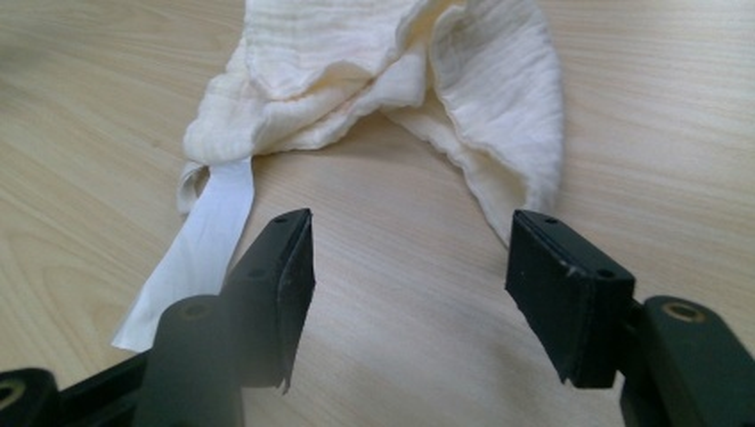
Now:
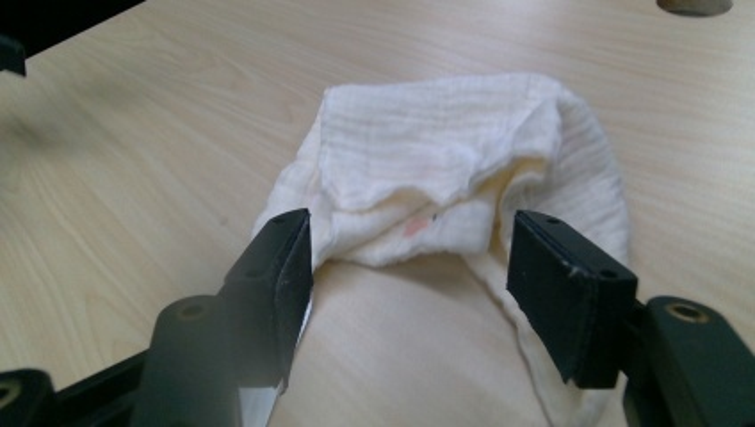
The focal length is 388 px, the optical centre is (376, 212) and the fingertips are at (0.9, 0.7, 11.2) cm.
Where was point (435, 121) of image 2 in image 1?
[361, 8]
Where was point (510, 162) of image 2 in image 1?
[431, 1]
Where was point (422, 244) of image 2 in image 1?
[358, 107]
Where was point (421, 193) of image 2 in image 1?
[351, 65]
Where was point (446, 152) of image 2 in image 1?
[375, 34]
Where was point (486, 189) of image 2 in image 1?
[414, 40]
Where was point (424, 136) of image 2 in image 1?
[352, 23]
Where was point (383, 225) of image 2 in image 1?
[320, 109]
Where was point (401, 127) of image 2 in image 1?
[327, 16]
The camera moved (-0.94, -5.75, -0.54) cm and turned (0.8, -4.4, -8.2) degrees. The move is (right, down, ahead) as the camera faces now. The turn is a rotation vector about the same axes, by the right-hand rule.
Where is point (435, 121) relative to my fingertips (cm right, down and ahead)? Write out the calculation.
In image 1: (361, 8)
Lens distortion: small
With the camera's turn undone = (361, 8) rotated by (-0.8, 4.4, 8.2) degrees = (419, 16)
Shift in y = 16 − 121 = -105 px
Pixels from centre = 16 − 212 = -196 px
Depth = (focal length × move down − pixels from centre × move ahead) ÷ shift = (388 × (-5.75) − (-196) × (-0.54)) ÷ (-105) = (-2231 − 105.84) ÷ (-105) = -2336.84 ÷ (-105) = 22.3 cm
Right of the camera = (x − centre x) × depth ÷ focal length = (435 − 376) × 22.3 ÷ 388 = 3.4 cm
Down from the camera = (y − centre y) × depth ÷ focal length = (121 − 212) × 22.3 ÷ 388 = -5.2 cm
Offset = (right, down, depth) − fingertips = (3.4, -5.2, 22.3) − (0.9, 0.7, 11.2) = (2.5, -5.9, 11.1) cm
If I closed now, would that point be between the fingertips? no
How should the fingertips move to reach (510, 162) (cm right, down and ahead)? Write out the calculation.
In image 1: (431, 1)
Lens distortion: small
With the camera's turn undone = (431, 1) rotated by (-0.8, 4.4, 8.2) degrees = (491, 17)
Shift in y = 17 − 162 = -145 px
Pixels from centre = 17 − 212 = -195 px
Depth = (focal length × move down − pixels from centre × move ahead) ÷ shift = (388 × (-5.75) − (-195) × (-0.54)) ÷ (-145) = (-2231 − 105.3) ÷ (-145) = -2336.3 ÷ (-145) = 16.1 cm
Right of the camera = (x − centre x) × depth ÷ focal length = (510 − 376) × 16.1 ÷ 388 = 5.6 cm
Down from the camera = (y − centre y) × depth ÷ focal length = (162 − 212) × 16.1 ÷ 388 = -2.1 cm
Offset = (right, down, depth) − fingertips = (5.6, -2.1, 16.1) − (0.9, 0.7, 11.2) = (4.7, -2.8, 4.9) cm
If I closed now, would that point be between the fingertips? no
